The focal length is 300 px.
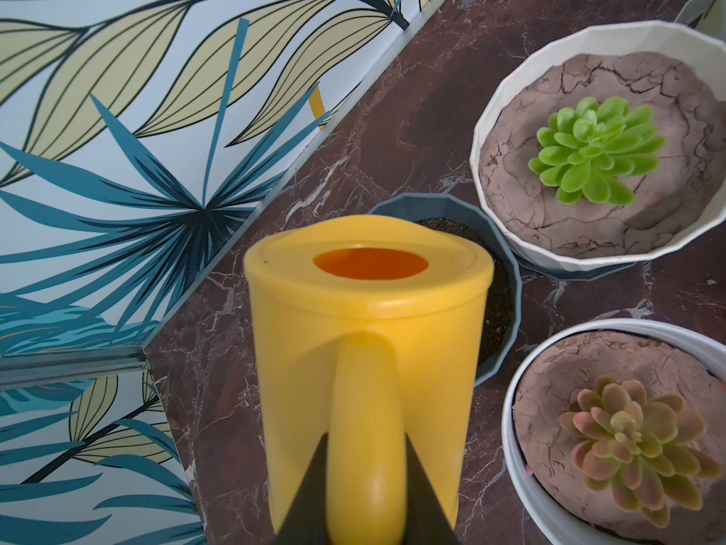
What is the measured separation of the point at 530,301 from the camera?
0.957 ft

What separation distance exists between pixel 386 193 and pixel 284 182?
0.18m

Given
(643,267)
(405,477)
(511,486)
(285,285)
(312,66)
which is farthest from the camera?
(312,66)

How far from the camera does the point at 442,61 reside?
0.36 meters

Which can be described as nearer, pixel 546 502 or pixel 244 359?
pixel 546 502

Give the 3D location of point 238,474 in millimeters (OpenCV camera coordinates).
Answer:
(-166, 252, 408)

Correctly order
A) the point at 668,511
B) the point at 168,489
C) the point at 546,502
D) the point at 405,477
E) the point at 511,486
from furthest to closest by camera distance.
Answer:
the point at 168,489, the point at 511,486, the point at 546,502, the point at 668,511, the point at 405,477

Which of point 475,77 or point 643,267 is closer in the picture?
point 643,267

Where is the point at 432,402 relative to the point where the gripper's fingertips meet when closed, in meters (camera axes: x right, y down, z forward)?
(0.022, -0.011, 0.003)

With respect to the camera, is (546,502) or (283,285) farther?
(546,502)

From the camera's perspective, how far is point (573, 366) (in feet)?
0.65

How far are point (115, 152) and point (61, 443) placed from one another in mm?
387

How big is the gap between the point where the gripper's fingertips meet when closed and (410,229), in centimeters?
8.2

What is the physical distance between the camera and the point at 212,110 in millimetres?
339

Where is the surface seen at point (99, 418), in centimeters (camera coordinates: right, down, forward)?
(-40.7, 21.0, 47.2)

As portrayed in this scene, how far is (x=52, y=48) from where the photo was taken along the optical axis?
0.24m

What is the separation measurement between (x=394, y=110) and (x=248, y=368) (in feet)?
1.22

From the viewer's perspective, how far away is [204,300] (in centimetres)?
47.4

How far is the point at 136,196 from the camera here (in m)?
0.36

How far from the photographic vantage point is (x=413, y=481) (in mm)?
63

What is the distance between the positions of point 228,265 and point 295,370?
0.41 meters

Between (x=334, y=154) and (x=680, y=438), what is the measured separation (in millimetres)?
392

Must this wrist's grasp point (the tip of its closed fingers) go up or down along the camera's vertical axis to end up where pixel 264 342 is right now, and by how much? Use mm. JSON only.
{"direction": "up", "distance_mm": 29}

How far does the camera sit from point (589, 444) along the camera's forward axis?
177mm

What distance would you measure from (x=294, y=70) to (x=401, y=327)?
0.38 meters

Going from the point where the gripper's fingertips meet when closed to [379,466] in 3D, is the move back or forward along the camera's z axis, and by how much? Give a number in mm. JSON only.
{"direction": "back", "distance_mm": 39}

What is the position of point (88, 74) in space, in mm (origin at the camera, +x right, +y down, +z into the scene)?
(-236, -159, 261)
